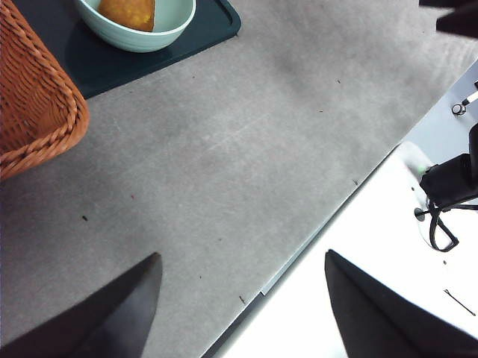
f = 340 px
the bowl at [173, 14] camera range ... 373 millimetres
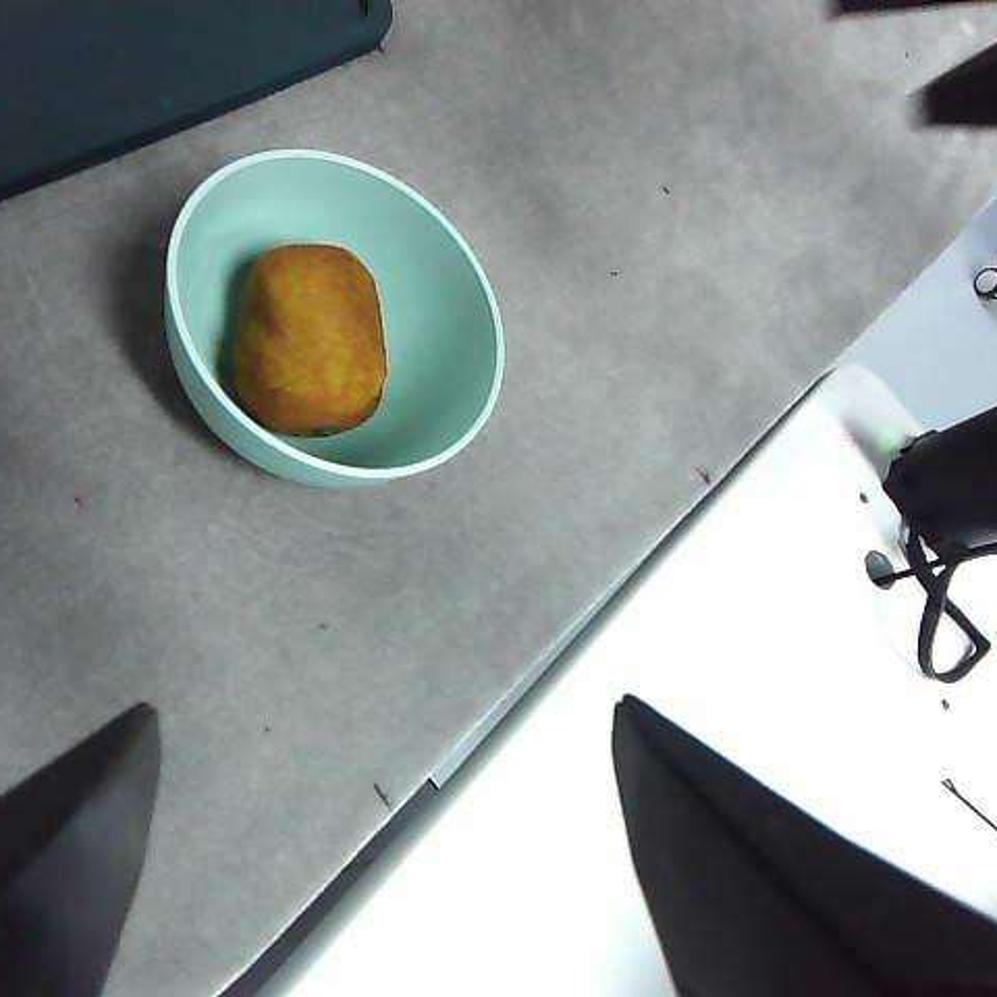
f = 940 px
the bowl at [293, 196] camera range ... 340 millimetres
